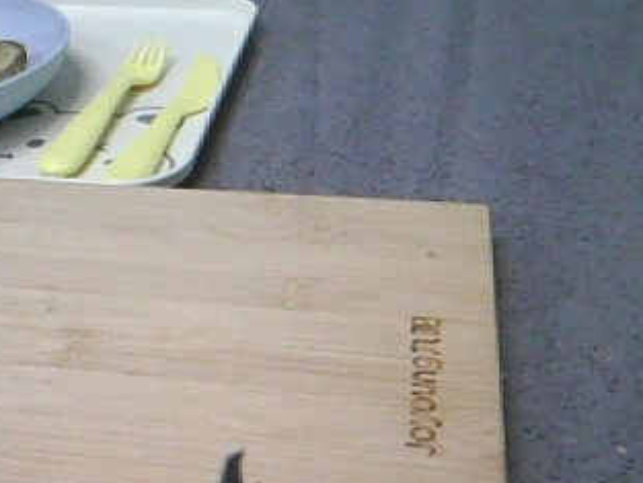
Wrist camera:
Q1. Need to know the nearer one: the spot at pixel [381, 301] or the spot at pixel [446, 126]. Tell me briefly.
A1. Pretty sure it's the spot at pixel [381, 301].

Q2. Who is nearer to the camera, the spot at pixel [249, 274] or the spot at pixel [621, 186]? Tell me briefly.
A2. I'd say the spot at pixel [249, 274].

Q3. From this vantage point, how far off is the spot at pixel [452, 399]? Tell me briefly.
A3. Estimated at 32.4 cm.

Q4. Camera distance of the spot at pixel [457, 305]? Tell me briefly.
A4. It's roughly 36.9 cm from the lens.

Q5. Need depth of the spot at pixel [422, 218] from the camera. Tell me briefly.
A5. Depth: 41.9 cm.

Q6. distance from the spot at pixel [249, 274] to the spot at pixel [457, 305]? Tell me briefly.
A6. About 7.7 cm, straight-line.

